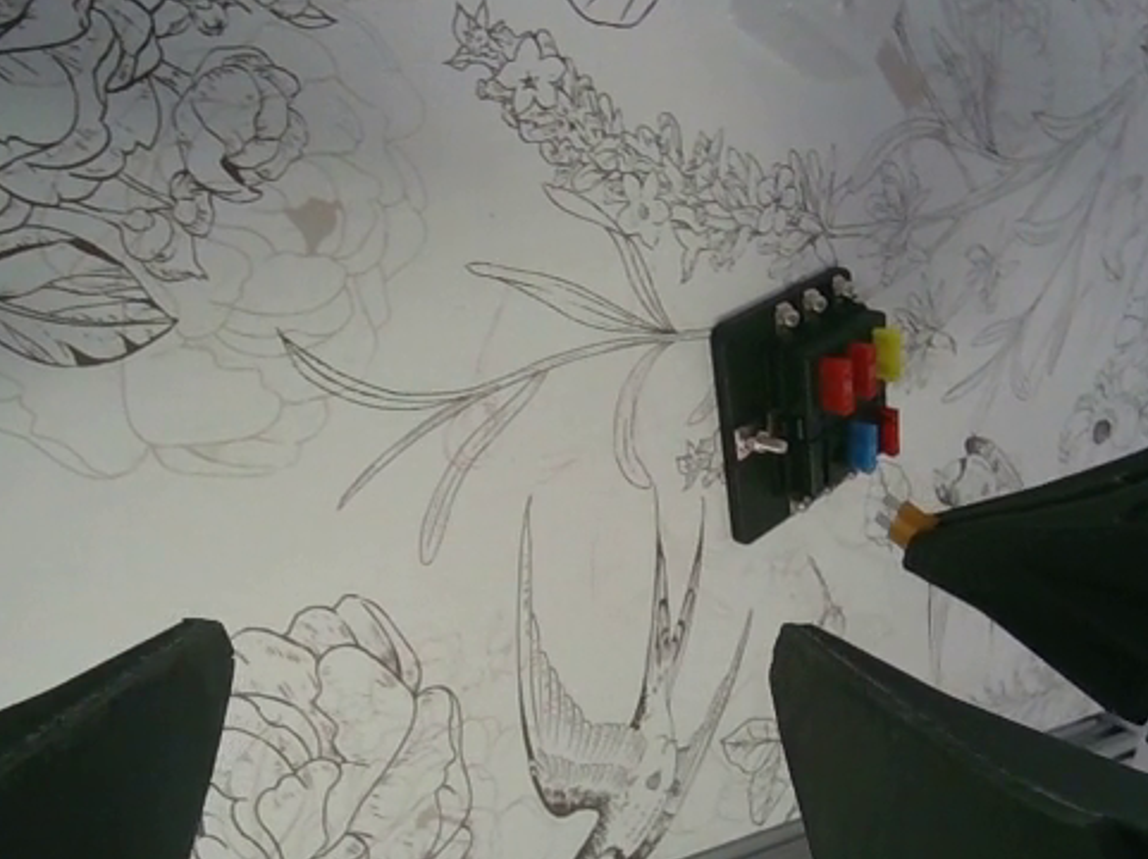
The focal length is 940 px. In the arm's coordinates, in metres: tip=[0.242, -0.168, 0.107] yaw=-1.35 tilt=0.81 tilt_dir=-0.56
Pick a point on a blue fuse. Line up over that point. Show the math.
Blue fuse: pixel (860, 430)
Where the gripper would land: (233, 491)
Error right in the picture: about 0.220 m
Error up in the picture: about -0.010 m, ignoring height (the point only appears above the landing spot because of the viewpoint)
Picture right, in the arm's axes = (cos(yaw), sin(yaw)) = (cos(-1.35), sin(-1.35)) = (0.219, -0.976)
Picture up, in the arm's axes = (-sin(yaw), cos(yaw)) = (0.976, 0.219)
Move = error right * picture right + error up * picture up = 0.220 * (0.219, -0.976) + (-0.010) * (0.976, 0.219) = (0.038, -0.217) m
Goal = tip + move = (0.242, -0.168) + (0.038, -0.217) = (0.280, -0.385) m
Distance to move = sqrt(0.038^2 + (-0.217)^2) = 0.220 m
Already lined up (within 0.02 m)? 0.220 >= 0.02, so no
